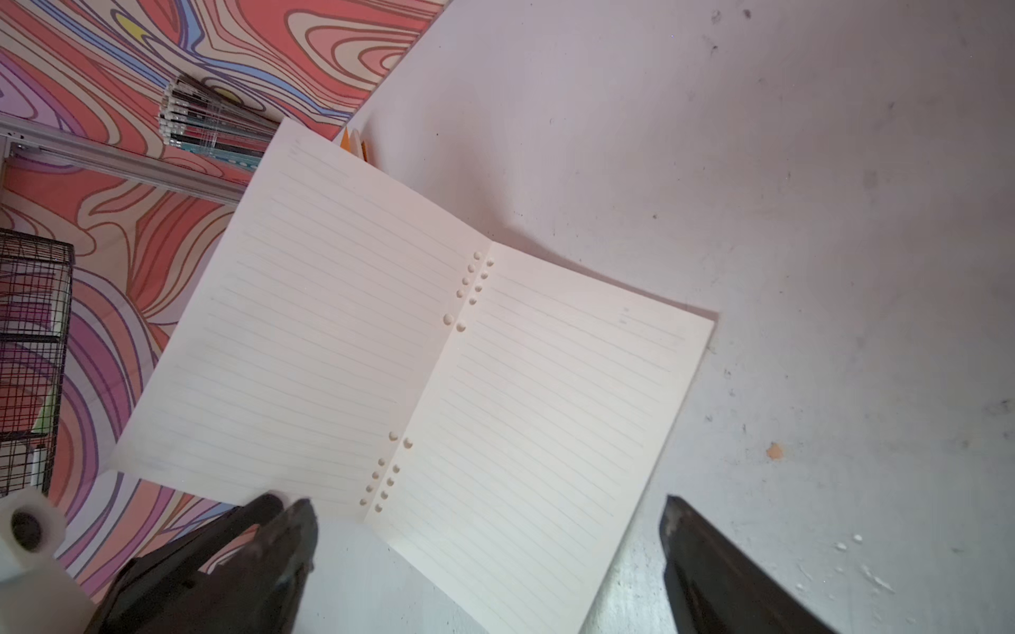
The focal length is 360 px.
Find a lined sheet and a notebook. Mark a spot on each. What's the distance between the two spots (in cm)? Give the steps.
Lined sheet: pixel (547, 408), depth ≈ 23.7 cm
Notebook: pixel (393, 371), depth ≈ 26.9 cm
Gap in the image plane ≈ 11.4 cm
Depth gap = 26.9 - 23.7 = 3.2 cm
Distance = √(gap in the image plane² + depth gap²) = √(11.4² + 3.2²) = 11.8 cm
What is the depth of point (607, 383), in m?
0.210
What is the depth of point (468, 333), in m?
0.292
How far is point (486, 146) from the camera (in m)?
0.304
